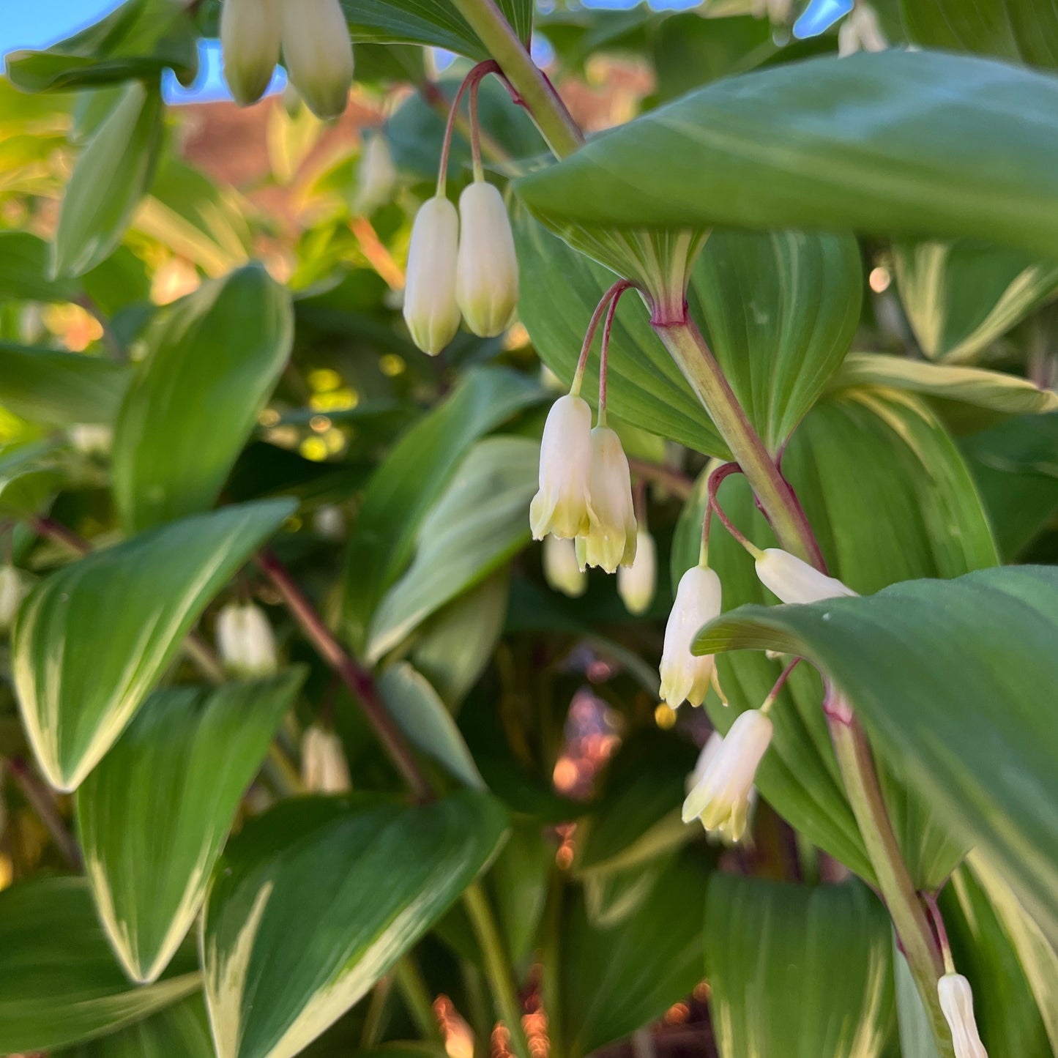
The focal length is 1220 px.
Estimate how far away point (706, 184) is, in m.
0.10
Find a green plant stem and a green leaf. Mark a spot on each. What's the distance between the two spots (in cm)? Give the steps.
Green plant stem: at (741, 437), depth ≈ 14.7 cm
Green leaf: at (865, 554), depth ≈ 17.6 cm
Difference in the image plane ≈ 2.7 cm
Depth difference = 17.6 - 14.7 = 2.9 cm
Distance = sqrt(difference in the image plane^2 + depth difference^2) = sqrt(2.7^2 + 2.9^2) = 4.0 cm
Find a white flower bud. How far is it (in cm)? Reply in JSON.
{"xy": [432, 277], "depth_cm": 15.4}
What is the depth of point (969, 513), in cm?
16.9
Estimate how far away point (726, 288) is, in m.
0.17
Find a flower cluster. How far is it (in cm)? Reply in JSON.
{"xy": [461, 268], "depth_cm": 15.1}
